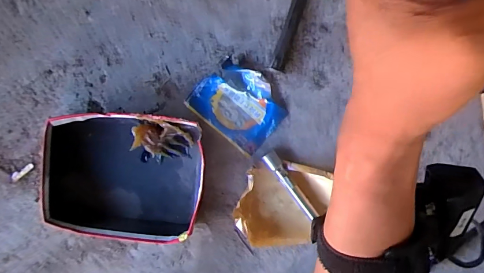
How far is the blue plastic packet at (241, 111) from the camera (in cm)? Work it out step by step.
Endpoints: (204, 78), (271, 134)
True span ≈ 12.1 cm
Span in pixels = √((271 − 204)² + (134 − 78)²) = 87 px
Focal length ≈ 370 px
Distance from the camera = focal length × true span ÷ span in pixels = 370 × 12.1 ÷ 87 = 51.5 cm
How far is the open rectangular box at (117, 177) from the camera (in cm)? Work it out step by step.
Endpoints: (40, 179), (203, 178)
True span ≈ 22.8 cm
Span in pixels = √((203 − 40)² + (179 − 178)²) = 163 px
Distance from the camera = focal length × true span ÷ span in pixels = 370 × 22.8 ÷ 163 = 51.8 cm
